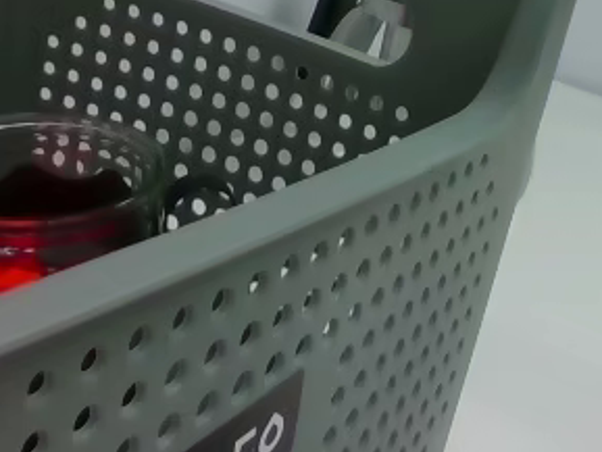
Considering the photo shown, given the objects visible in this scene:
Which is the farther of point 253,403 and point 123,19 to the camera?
point 123,19

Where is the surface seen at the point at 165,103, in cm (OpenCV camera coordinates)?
(-4.8, -4.4, 45.2)

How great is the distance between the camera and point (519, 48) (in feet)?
0.958

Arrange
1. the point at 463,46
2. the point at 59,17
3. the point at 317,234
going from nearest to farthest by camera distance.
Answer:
the point at 317,234 < the point at 463,46 < the point at 59,17

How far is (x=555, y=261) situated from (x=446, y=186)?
0.332 meters

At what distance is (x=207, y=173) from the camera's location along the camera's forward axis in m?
0.443

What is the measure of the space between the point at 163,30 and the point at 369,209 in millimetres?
213

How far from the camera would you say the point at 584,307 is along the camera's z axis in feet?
1.872

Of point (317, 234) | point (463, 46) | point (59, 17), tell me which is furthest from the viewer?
point (59, 17)

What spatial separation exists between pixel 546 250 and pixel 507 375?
13.6cm

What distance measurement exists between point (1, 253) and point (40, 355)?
174 millimetres

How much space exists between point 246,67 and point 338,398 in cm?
17.9

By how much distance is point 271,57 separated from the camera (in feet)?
1.399

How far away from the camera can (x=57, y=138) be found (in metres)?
0.407

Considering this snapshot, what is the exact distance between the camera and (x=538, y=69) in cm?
29.6

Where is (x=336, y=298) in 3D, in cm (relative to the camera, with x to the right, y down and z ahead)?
(0.7, 1.5, 25.8)

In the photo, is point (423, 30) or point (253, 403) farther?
point (423, 30)

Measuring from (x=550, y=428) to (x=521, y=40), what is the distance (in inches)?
8.59

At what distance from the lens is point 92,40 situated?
45.7 centimetres

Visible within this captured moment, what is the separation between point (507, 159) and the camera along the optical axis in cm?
32.5

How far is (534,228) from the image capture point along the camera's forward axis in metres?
0.647

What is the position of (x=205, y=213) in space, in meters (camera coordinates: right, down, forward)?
(-0.034, -0.005, 0.457)

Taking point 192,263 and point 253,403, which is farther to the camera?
point 253,403
